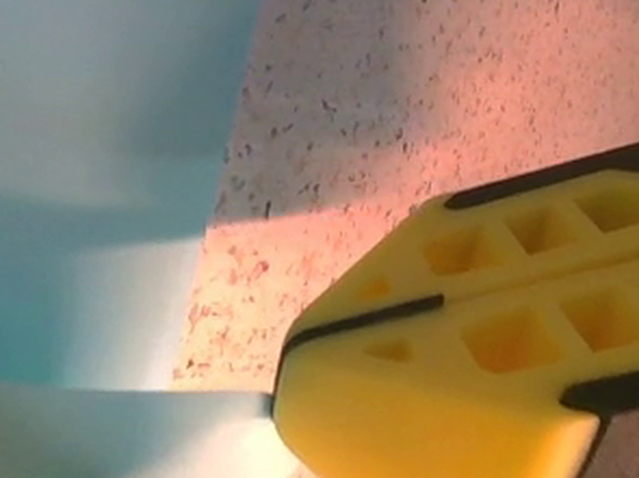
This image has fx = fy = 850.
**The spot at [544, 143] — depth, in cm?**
32.1 cm.

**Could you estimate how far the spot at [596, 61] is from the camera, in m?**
0.358 m or so.

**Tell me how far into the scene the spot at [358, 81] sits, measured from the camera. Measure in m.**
Looks like 0.181 m.

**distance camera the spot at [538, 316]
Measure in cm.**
Close to 10.7 cm.

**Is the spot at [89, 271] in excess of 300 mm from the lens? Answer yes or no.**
No.

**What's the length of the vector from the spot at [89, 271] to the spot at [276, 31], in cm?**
Around 5.6 cm.

